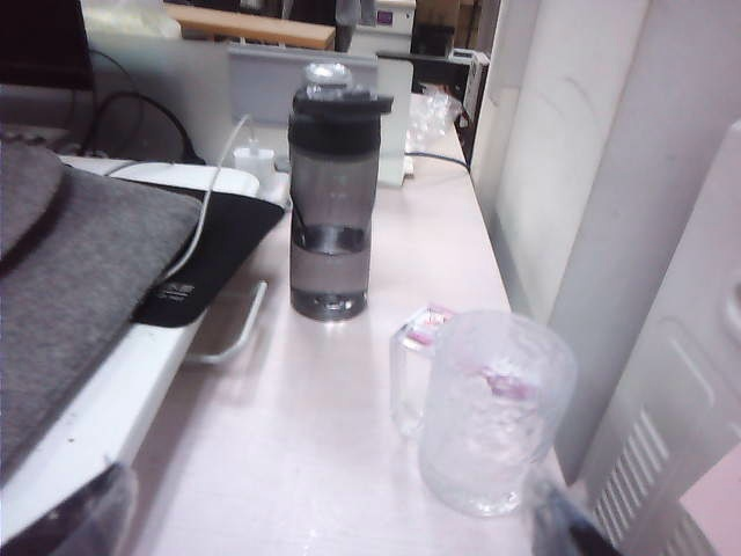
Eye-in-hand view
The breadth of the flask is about 6.9 centimeters.
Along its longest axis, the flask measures 20.5 centimeters.
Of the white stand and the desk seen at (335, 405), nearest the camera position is the white stand.
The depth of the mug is 27.6 centimeters.
